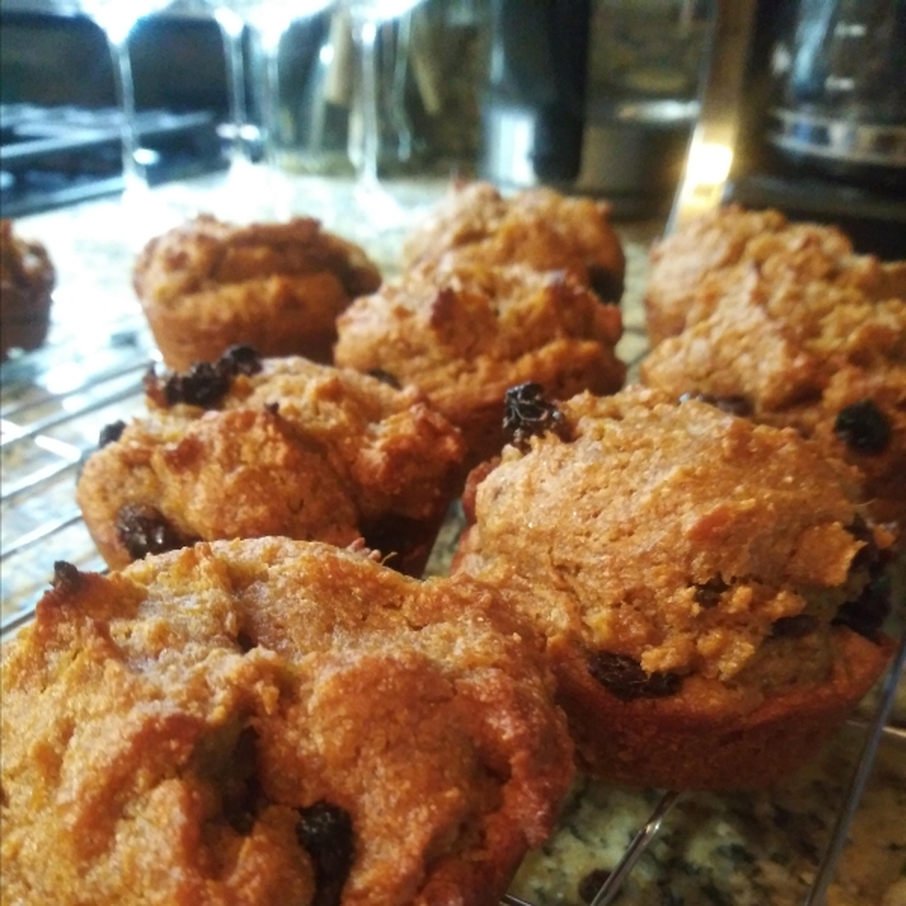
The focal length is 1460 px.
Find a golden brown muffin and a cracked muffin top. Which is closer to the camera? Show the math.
Golden brown muffin: at (684, 583), depth ≈ 22.9 cm
Cracked muffin top: at (271, 462), depth ≈ 26.2 cm
Depths: 22.9 < 26.2
Answer: golden brown muffin
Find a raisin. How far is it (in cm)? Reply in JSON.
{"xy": [631, 677], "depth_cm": 22.8}
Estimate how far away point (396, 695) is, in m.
0.20
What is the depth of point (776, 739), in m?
0.23
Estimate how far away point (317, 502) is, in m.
0.26
